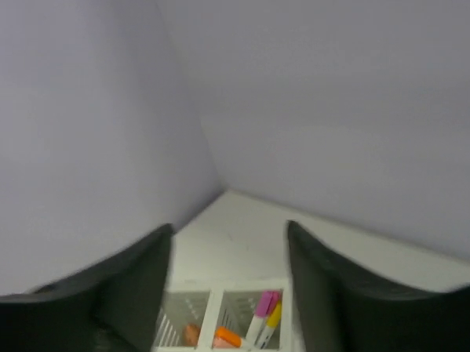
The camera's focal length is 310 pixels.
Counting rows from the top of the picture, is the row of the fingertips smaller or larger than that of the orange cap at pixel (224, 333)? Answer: smaller
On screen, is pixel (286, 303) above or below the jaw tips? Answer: below
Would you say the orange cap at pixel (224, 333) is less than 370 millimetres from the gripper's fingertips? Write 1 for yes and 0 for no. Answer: 1
